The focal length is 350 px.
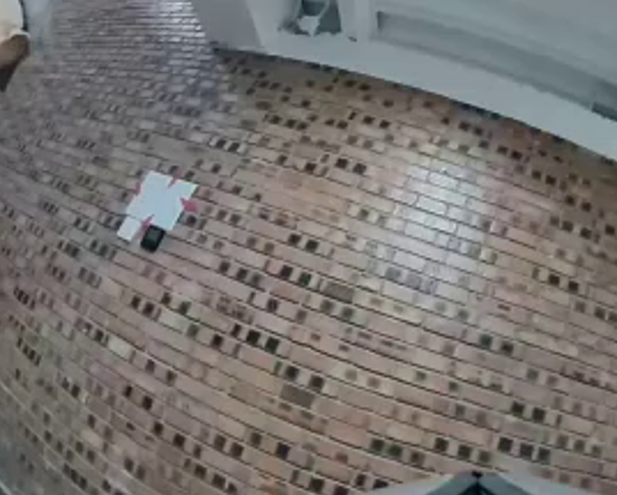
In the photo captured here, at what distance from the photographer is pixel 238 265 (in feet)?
4.387

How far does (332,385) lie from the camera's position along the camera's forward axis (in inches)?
42.08

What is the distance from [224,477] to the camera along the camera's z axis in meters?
1.057

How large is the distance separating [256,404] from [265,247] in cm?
53.5

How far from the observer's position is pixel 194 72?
1.913m

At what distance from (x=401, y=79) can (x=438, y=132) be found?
1.181ft

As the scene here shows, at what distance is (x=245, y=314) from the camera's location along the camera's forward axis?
1.253m

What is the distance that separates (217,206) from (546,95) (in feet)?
4.960

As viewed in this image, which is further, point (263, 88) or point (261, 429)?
point (263, 88)

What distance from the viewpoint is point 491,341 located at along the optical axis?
97.1 centimetres

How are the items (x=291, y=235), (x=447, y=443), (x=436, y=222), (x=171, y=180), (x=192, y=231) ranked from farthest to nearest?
(x=171, y=180), (x=192, y=231), (x=291, y=235), (x=436, y=222), (x=447, y=443)

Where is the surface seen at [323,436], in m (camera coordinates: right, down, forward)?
(0.010, 0.571, 1.015)

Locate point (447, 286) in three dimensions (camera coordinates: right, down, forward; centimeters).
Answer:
(44.8, 12.4, 109.0)

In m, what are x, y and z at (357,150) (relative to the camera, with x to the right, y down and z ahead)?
(0.179, -0.386, 1.415)

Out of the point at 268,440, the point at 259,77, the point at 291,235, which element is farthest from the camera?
the point at 259,77

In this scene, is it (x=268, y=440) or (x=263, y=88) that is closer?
(x=268, y=440)

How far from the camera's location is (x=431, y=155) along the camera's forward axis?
132.4 cm

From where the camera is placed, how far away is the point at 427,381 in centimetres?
98.6

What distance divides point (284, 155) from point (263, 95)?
398mm

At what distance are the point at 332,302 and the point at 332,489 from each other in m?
0.593

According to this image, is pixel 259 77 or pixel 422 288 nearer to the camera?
pixel 422 288

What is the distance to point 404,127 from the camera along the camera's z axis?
1.414m

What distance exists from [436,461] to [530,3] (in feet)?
6.250
